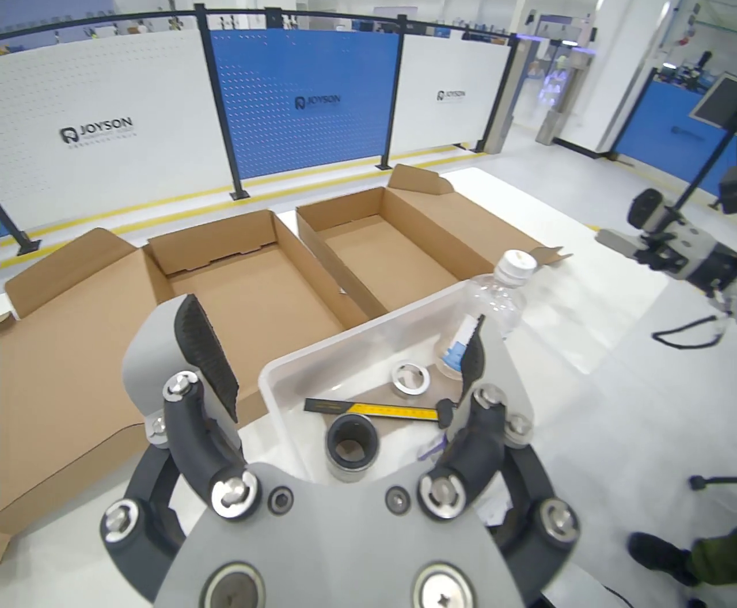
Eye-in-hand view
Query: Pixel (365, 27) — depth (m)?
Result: ~1.982 metres
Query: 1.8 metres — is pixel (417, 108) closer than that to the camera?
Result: no
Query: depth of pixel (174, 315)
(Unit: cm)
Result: ~9.7 centimetres
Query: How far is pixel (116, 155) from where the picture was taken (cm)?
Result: ~169.4 centimetres
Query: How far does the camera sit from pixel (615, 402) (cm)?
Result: ~114.9 centimetres
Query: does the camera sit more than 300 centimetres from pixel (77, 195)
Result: no
